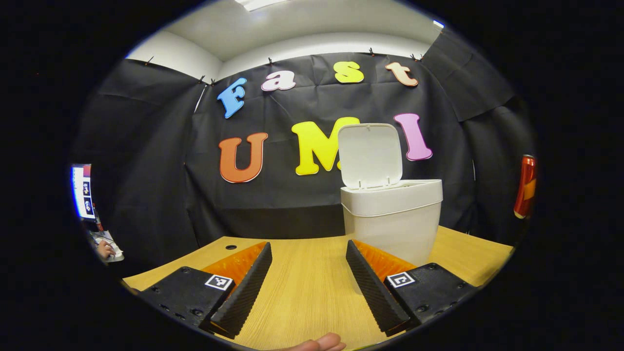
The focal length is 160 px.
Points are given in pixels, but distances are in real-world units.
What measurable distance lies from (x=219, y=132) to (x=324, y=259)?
2.924 feet

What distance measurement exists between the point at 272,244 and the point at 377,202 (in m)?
0.523

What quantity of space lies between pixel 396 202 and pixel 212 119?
1.057 m

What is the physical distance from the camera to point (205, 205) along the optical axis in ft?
2.259

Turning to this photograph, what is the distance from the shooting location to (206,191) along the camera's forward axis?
2.283 ft

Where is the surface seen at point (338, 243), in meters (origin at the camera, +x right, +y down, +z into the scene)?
(0.106, 0.279, 0.548)

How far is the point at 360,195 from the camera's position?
222mm

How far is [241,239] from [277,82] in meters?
1.022

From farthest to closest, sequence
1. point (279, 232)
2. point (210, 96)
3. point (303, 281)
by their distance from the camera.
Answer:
point (210, 96) → point (279, 232) → point (303, 281)

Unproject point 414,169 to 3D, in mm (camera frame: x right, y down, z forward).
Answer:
(526, -57, 664)

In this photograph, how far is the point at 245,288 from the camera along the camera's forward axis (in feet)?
0.221

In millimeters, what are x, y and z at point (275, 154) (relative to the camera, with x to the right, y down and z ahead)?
(-165, -137, 716)

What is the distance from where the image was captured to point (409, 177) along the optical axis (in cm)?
67.1

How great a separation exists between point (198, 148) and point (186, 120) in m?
0.311

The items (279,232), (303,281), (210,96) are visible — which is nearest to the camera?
(303,281)

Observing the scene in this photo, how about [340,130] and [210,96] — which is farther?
[210,96]

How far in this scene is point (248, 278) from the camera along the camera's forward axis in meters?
0.078

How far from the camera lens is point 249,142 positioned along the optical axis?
73.2cm

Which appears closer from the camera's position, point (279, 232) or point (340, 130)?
point (340, 130)

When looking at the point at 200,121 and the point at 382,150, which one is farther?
the point at 200,121

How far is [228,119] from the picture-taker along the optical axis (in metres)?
0.769

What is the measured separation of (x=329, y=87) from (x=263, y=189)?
0.745 metres

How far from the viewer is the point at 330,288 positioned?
27.8 cm
